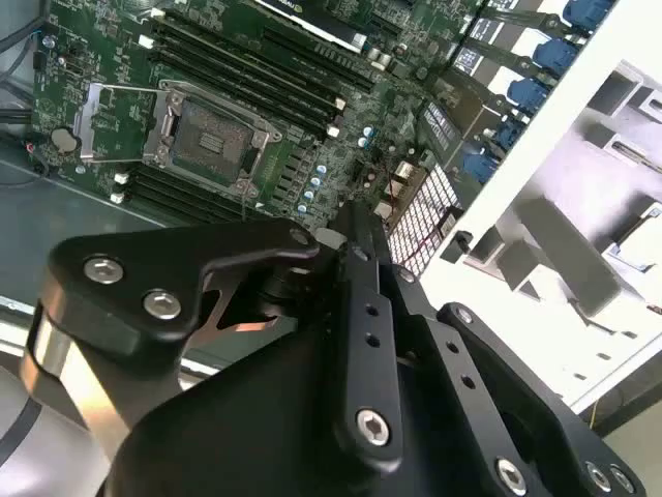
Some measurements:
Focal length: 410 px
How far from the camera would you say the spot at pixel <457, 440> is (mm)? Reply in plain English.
The distance between the lens and the spot at pixel <457, 440> is 71 mm.
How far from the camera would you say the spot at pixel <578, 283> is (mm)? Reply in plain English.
The distance between the lens and the spot at pixel <578, 283> is 288 mm.
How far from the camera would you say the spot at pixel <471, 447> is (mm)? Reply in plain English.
The distance between the lens and the spot at pixel <471, 447> is 67 mm.
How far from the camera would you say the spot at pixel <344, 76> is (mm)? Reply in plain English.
The distance between the lens and the spot at pixel <344, 76> is 310 mm.
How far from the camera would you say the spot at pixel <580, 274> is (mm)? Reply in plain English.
The distance between the lens and the spot at pixel <580, 274> is 291 mm.
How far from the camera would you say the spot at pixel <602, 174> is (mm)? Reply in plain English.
The distance between the lens and the spot at pixel <602, 174> is 357 mm.
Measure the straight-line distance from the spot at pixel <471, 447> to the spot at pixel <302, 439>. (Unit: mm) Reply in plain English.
The spot at pixel <302, 439> lies at a distance from the spot at pixel <471, 447> of about 28 mm.
